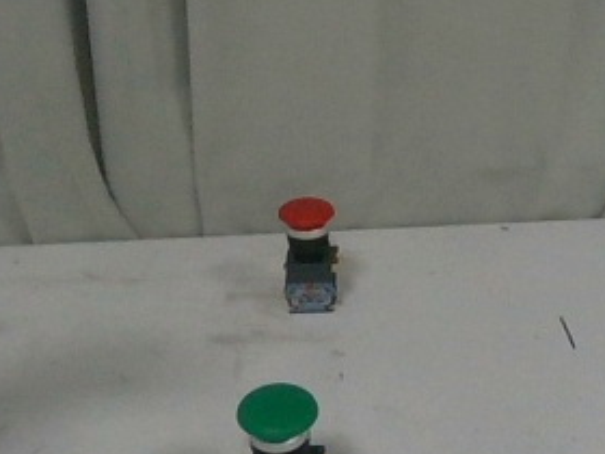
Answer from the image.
Given a maximum jaw aperture of 2 centimetres, is the green-capped button at (279, 414) too wide to be grasped between the jaws? Write 1 for yes and 0 for no. 1
To get to the green-capped button at (279, 414), which way along the depth axis does the red button at (307, 212) move, closer to the camera or farther from it? Closer
To bring the green-capped button at (279, 414) over to the red button at (307, 212), does the robot need to move it down or up in the image? Up
